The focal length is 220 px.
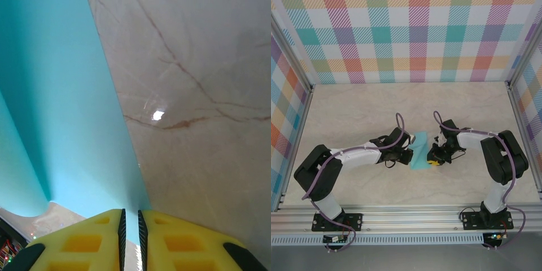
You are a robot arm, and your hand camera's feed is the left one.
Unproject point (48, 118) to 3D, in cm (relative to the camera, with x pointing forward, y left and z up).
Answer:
(9.5, 3.8, 0.7)

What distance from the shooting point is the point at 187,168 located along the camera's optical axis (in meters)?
0.064

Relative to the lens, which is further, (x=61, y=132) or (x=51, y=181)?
(x=51, y=181)

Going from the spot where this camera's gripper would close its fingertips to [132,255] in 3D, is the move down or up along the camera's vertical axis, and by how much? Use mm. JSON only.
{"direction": "down", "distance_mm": 34}

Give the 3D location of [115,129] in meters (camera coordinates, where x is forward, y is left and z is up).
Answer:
(0.073, 0.007, 0.002)

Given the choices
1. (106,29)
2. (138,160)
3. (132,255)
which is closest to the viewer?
(106,29)

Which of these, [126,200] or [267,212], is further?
[126,200]

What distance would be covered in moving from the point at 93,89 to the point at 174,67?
2.9cm

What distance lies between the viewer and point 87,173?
10.2 centimetres

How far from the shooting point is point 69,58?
0.067 meters

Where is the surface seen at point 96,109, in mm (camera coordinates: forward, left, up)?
(73, 13, 9)

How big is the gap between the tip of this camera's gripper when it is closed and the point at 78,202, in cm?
4.9

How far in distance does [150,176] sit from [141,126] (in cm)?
1.9

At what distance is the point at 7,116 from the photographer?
0.115 meters

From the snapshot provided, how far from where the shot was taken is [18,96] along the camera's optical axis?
10.0 centimetres

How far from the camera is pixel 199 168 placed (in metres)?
0.061

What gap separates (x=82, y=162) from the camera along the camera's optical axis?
0.322 feet

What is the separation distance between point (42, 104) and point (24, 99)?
0.013m

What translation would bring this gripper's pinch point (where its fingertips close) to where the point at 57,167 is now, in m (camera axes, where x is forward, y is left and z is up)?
(0.025, 0.041, 0.018)

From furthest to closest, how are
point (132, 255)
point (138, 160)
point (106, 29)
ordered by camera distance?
point (132, 255)
point (138, 160)
point (106, 29)

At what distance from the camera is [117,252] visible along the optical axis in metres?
0.062

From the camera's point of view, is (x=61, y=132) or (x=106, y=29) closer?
(x=106, y=29)

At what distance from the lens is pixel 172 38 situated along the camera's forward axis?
0.152 feet

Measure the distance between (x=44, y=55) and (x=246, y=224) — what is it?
0.266 ft

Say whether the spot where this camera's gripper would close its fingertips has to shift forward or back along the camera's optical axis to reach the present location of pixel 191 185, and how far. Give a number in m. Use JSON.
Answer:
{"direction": "back", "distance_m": 0.026}

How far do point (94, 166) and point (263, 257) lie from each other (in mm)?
66

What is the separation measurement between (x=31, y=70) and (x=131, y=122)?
0.151 feet
